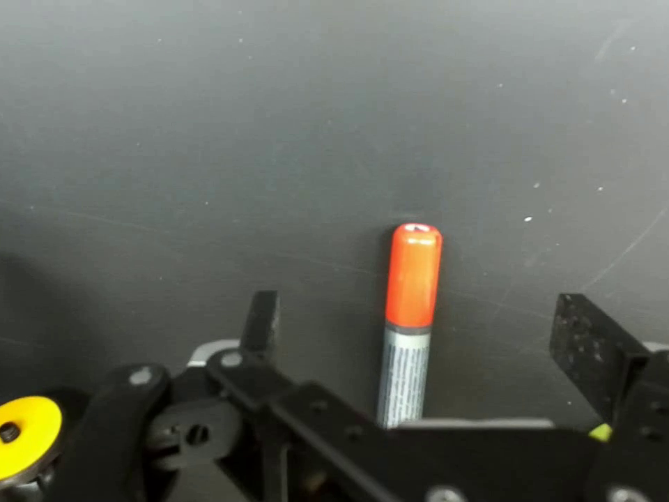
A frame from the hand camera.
**Depth estimate for the spot at (3, 270), please. Measure in centimetres. Just the number.**
20.0

**Is the gap between the camera and the spot at (285, 286) smaller than 40 cm? True or false?**
true

**how far apart the spot at (276, 183) and the spot at (285, 286)
Measure in centimetres. Just the number.**
4.2

**Between the spot at (242, 173) and the spot at (174, 417), what's closest to the camera?**
spot at (174, 417)

**Let me check the distance from the spot at (452, 457) to the spot at (174, 417). Measure in centimetres. Just the number.**
5.8

